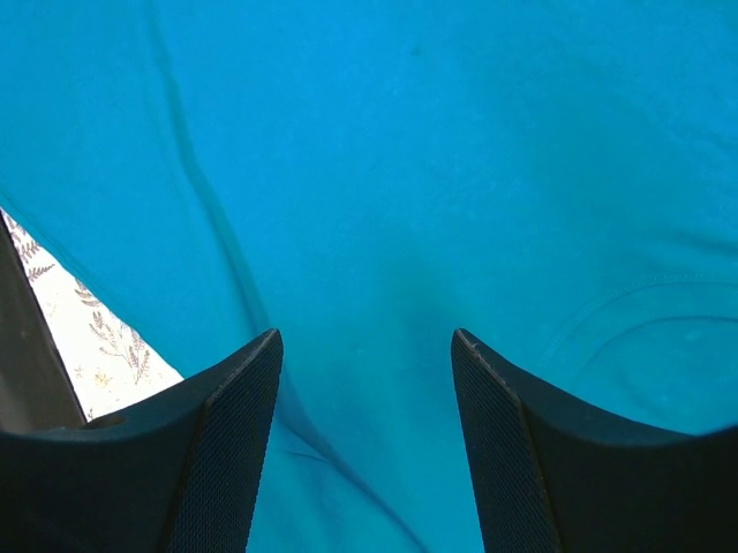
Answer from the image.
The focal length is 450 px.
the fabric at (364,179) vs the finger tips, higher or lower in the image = higher
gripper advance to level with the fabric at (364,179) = 5 inches
